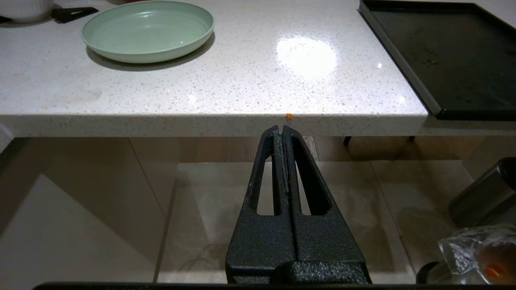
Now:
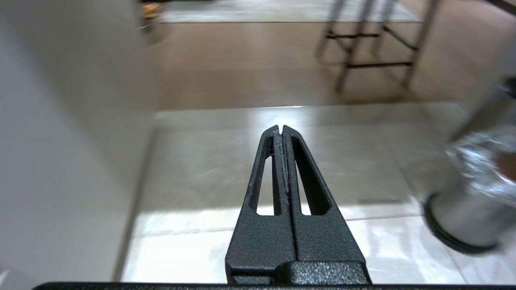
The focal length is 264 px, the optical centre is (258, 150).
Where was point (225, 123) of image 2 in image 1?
[238, 177]
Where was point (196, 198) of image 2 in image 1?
[211, 258]
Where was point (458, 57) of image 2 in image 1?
hidden
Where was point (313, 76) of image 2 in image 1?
hidden
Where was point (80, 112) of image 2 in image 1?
[121, 220]
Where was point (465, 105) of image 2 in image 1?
[467, 164]
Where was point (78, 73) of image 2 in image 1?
[121, 189]
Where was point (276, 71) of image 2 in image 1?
hidden
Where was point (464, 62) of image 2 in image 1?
hidden
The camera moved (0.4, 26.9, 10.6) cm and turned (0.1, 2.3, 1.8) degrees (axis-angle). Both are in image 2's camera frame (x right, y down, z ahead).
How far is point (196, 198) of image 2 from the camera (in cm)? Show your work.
In image 1: (211, 258)
Lens distortion: small
Corrected for the turn = (211, 258) rotated by (-0.1, -2.3, -1.8) degrees = (203, 261)
Disparity in y = 261 - 198 = 63 px
Pixels from centre = 261 - 150 = 111 px
Depth = (focal length * move down - pixels from centre * move ahead) / disparity = (264 * 26.9 - 111 * 10.6) / 63 = (7101.6 - 1176.6) / 63 = 5925 / 63 = 94.0 cm
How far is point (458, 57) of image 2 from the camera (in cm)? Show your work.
In image 1: hidden, so can't triangulate
Estimated depth: about 169.4 cm
